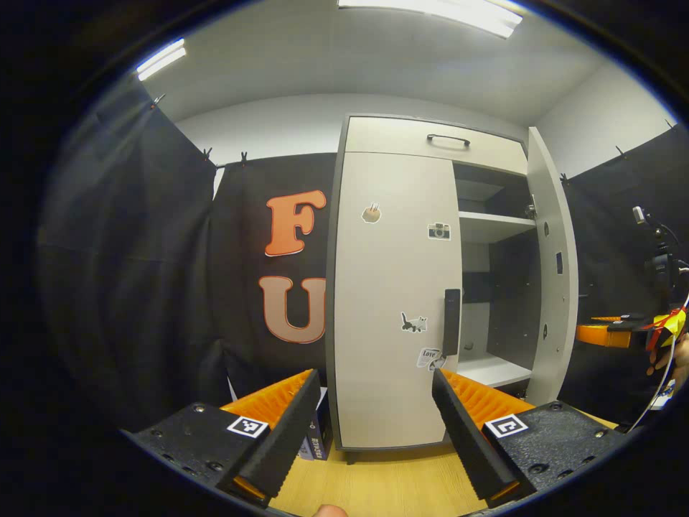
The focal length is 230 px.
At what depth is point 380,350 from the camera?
407mm

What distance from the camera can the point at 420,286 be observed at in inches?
16.54

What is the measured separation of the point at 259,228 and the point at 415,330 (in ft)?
2.72

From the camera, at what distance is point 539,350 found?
0.36 m

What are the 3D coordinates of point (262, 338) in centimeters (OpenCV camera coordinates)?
(-37.0, 38.9, 90.5)

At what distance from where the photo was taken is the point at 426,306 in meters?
0.41

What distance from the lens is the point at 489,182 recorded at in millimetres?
545

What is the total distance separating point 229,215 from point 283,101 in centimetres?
151.2

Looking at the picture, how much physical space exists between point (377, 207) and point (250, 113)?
2022mm

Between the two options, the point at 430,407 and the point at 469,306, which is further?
the point at 469,306

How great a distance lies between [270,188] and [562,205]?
1.10 metres

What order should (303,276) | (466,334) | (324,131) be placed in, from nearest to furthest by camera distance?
(466,334)
(303,276)
(324,131)

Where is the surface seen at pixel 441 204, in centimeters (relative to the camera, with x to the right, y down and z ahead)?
(20.4, -13.3, 44.4)

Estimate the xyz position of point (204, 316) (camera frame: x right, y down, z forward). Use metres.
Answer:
(-0.612, 0.272, 0.830)

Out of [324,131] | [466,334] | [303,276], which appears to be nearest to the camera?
[466,334]

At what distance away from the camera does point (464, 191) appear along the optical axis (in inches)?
24.90

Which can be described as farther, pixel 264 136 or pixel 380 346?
pixel 264 136

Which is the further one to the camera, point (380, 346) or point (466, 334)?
point (466, 334)

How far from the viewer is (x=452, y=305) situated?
38.4cm

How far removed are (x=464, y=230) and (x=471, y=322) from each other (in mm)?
391

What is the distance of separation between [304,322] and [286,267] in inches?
10.49

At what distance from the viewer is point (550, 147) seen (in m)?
1.31

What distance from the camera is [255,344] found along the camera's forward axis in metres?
0.91
